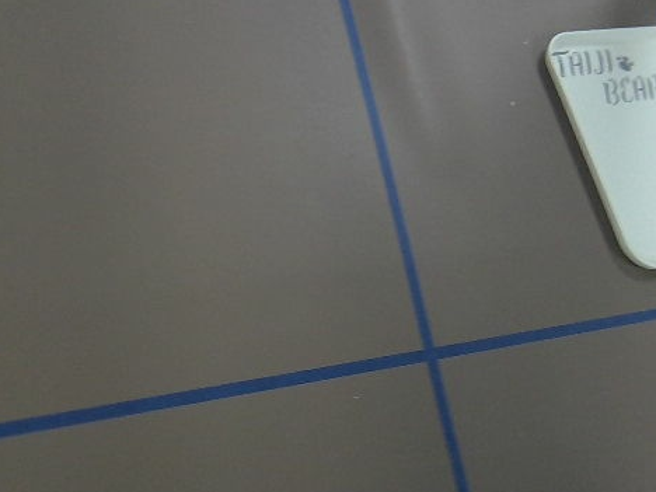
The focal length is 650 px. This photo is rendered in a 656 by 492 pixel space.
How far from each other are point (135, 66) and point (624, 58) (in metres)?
0.527

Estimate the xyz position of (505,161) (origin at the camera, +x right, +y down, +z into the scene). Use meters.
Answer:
(0.172, -0.082, 0.639)

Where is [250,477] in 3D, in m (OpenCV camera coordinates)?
(-0.057, 0.168, 0.472)

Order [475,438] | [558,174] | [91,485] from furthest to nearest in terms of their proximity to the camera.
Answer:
[558,174]
[475,438]
[91,485]

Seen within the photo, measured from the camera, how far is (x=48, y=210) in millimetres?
492

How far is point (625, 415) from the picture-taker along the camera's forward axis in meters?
0.584

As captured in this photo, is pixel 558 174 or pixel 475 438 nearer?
pixel 475 438

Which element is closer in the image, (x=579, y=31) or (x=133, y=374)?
(x=133, y=374)

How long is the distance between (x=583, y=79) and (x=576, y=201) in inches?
5.76

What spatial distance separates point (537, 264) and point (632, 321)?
4.22 inches

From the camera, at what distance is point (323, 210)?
1.845 feet

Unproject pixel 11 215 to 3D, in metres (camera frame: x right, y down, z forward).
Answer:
(-0.238, -0.023, 0.482)

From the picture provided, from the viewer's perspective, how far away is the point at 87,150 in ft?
1.694

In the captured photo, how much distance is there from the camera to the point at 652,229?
0.660 metres

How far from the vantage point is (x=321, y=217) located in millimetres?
560

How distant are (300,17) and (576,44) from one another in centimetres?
31.0

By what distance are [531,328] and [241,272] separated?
0.264 meters

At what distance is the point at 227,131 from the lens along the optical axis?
560mm

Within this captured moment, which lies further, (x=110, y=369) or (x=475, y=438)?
(x=475, y=438)

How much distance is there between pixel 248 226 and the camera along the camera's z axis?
1.760ft

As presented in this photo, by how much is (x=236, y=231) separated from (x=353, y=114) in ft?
0.544

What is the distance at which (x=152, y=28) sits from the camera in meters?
0.571

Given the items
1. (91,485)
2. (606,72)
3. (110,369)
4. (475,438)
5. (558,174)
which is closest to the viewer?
(91,485)
